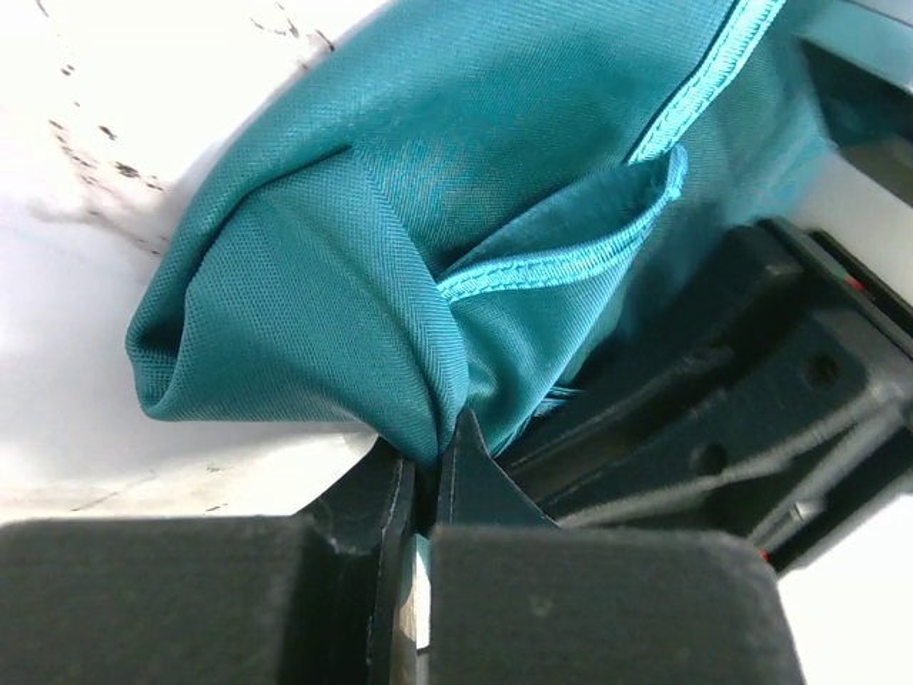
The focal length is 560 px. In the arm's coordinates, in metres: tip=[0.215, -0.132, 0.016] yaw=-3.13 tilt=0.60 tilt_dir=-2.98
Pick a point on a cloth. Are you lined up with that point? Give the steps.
Cloth: at (461, 214)
Spot straight below the gripper: (426, 407)
Error right in the image ~ 0.011 m
Error up in the image ~ 0.057 m
Image right, in the arm's axes = (cos(yaw), sin(yaw)) = (cos(-3.13), sin(-3.13)) = (-1.000, -0.012)
Image up, in the arm's axes = (-sin(yaw), cos(yaw)) = (0.012, -1.000)
Move = error right * image right + error up * image up = 0.011 * (-1.000, -0.012) + 0.057 * (0.012, -1.000) = (-0.010, -0.057) m
Goal = tip + move = (0.215, -0.132) + (-0.010, -0.057) = (0.205, -0.189) m
Length of the move = sqrt((-0.010)**2 + (-0.057)**2) = 0.058 m
Lined up (within 0.02 m)? 0.058 >= 0.02, so no
